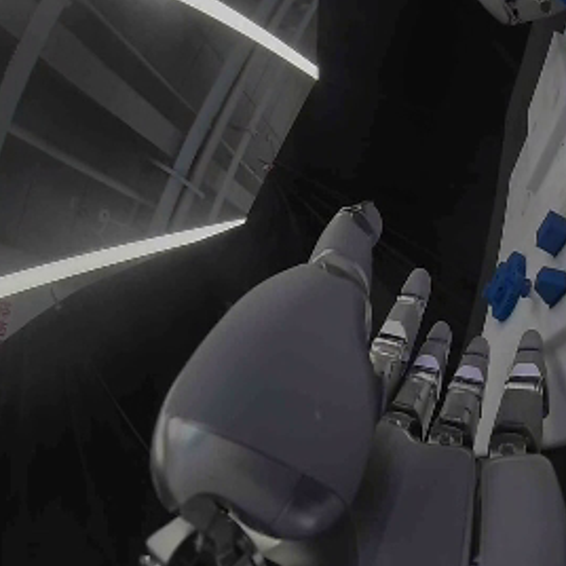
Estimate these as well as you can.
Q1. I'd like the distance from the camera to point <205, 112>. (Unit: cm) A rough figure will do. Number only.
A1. 237

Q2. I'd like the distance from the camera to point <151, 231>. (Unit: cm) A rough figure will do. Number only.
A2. 255

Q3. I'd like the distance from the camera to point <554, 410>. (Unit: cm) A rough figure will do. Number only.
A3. 10

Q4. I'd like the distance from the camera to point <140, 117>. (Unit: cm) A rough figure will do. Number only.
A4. 212

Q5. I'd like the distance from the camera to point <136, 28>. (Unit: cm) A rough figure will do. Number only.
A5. 182

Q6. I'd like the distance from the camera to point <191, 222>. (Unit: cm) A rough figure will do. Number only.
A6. 260

